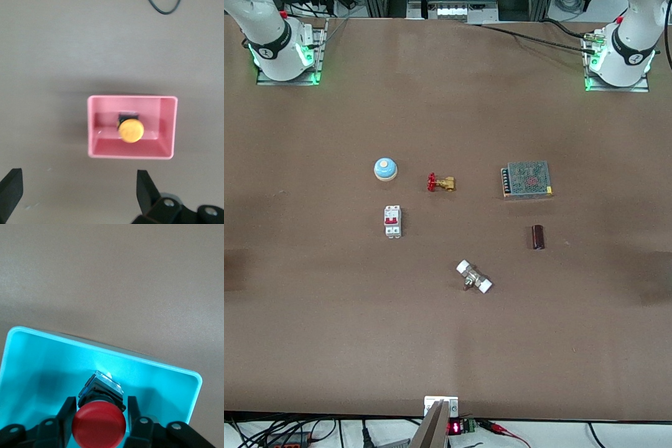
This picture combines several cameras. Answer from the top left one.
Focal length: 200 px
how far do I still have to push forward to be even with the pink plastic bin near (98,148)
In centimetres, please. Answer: 19.7 centimetres.
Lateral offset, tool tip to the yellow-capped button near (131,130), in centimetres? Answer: Right: 7.1 centimetres.
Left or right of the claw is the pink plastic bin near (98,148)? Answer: Right.
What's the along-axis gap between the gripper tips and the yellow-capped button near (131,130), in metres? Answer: 0.151 metres.
